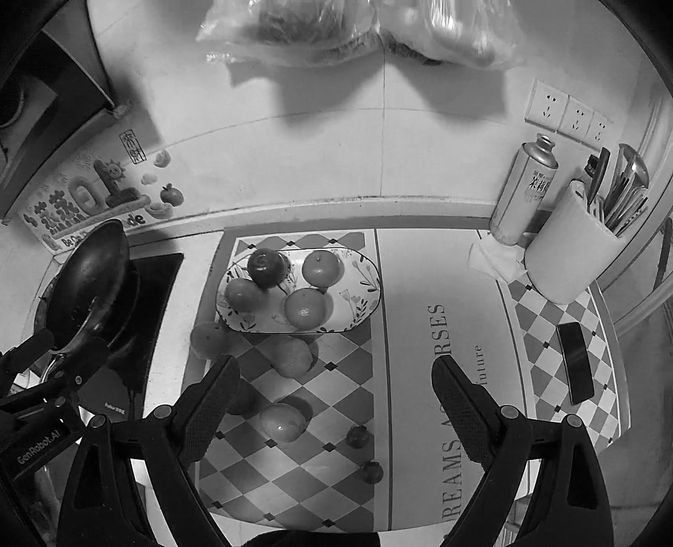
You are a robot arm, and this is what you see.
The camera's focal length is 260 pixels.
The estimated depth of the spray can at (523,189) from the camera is 35 centimeters.
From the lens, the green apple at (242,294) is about 38 centimeters away.
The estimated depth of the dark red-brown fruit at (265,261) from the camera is 40 centimeters.
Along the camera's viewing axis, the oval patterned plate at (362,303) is 41 centimeters out.
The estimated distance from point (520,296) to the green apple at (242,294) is 49 centimeters.
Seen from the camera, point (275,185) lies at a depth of 47 centimeters.
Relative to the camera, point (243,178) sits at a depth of 45 centimeters.
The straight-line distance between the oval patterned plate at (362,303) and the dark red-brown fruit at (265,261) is 17 centimeters.
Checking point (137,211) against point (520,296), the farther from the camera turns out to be point (137,211).
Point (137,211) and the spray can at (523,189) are 83 centimeters apart.
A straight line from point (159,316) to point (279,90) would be 46 centimeters long.
